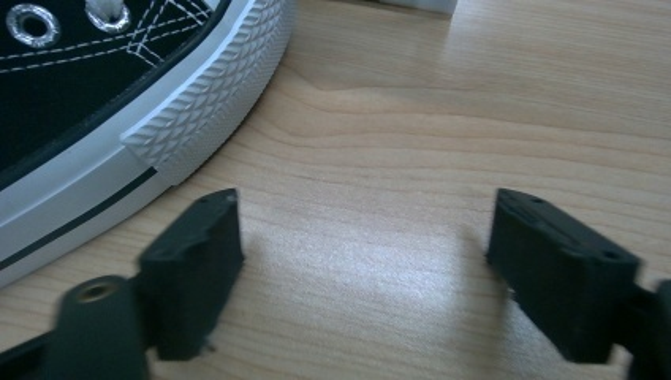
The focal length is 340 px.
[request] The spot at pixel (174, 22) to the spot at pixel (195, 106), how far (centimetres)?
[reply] Close to 2.4 cm.
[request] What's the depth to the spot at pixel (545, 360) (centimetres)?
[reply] Approximately 9.2 cm.
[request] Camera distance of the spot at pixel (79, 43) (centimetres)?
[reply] The depth is 8.7 cm.
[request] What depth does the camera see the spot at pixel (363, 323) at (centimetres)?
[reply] Depth: 9.7 cm.
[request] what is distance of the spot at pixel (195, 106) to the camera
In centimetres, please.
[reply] Approximately 10.4 cm.
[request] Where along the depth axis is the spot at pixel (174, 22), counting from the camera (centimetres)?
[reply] The camera is 9.9 cm from the spot at pixel (174, 22).
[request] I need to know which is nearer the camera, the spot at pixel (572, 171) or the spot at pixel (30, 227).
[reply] The spot at pixel (30, 227) is closest.
